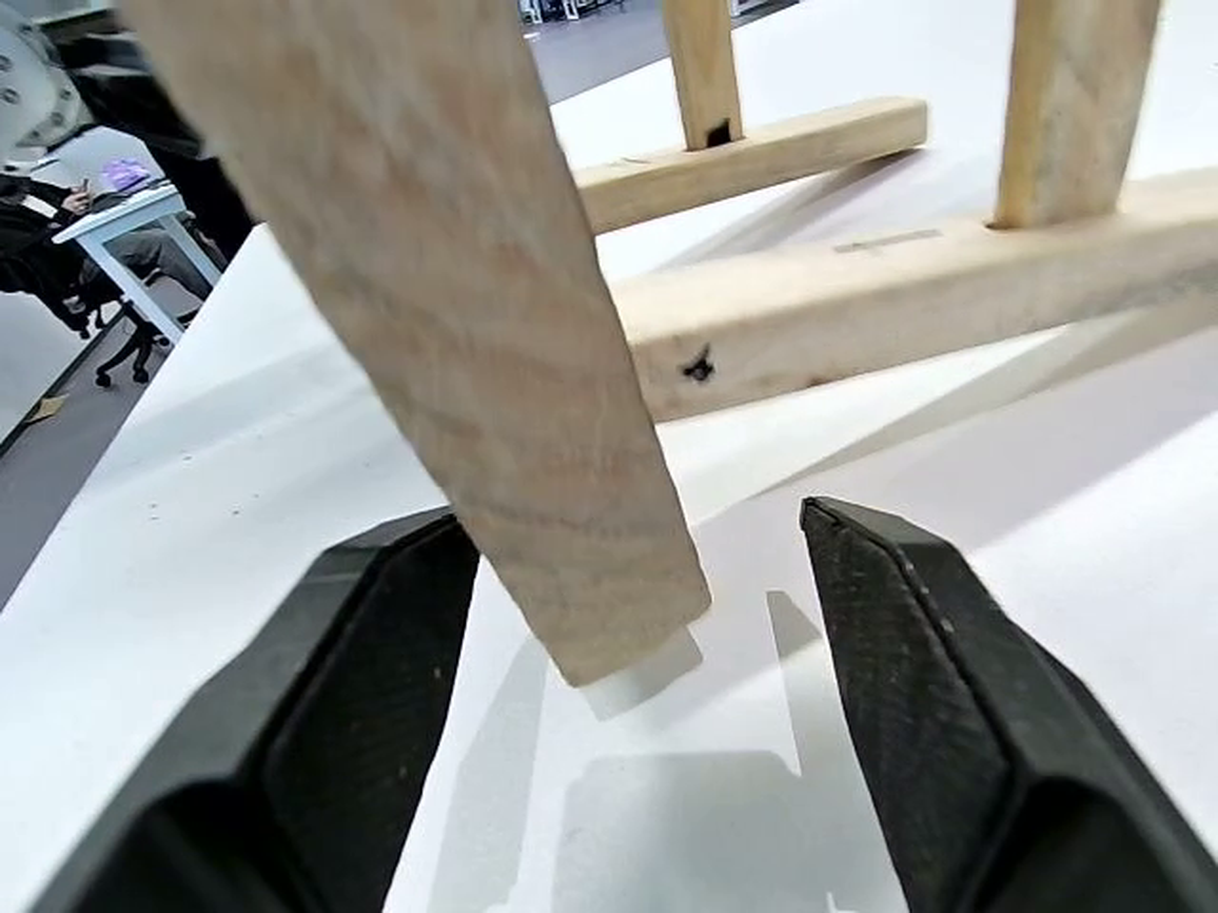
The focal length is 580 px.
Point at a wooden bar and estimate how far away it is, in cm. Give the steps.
Position in the image: (400, 160)
Opposite edges: (352, 351), (578, 199)
Apparent size = √((578 − 352)² + (351 − 199)²) = 272 px
Physical size ≈ 3.2 cm
Distance = focal length × physical size / apparent size = 580 × 3.2 / 272 = 6.8 cm
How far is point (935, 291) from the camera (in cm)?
12.2
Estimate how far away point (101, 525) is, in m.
0.233
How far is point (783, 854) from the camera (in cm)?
9.3
